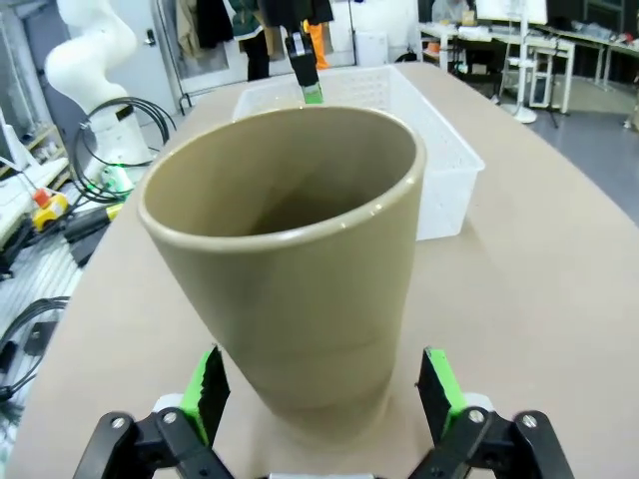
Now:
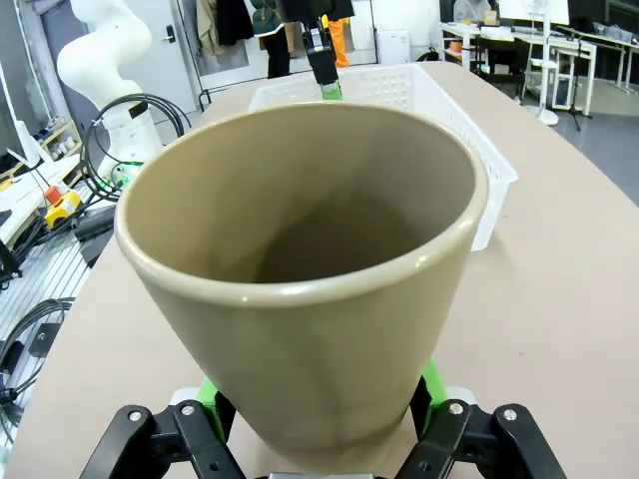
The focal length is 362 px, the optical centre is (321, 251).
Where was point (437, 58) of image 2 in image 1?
[415, 59]
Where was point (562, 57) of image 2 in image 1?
[540, 56]
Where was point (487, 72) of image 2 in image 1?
[465, 72]
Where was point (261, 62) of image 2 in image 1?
[240, 65]
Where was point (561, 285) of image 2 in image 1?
[529, 265]
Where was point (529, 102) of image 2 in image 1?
[507, 101]
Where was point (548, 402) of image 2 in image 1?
[520, 367]
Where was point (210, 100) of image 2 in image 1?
[190, 103]
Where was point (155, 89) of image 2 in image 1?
[139, 92]
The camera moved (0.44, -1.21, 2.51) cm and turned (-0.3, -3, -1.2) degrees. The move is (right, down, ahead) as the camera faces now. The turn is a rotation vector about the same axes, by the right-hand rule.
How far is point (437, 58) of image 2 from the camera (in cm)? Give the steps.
In image 1: (415, 59)
Lens distortion: too large to triangulate
Depth: about 298.2 cm
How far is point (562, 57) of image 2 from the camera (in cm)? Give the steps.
In image 1: (540, 56)
Lens distortion: too large to triangulate
Depth: about 236.1 cm
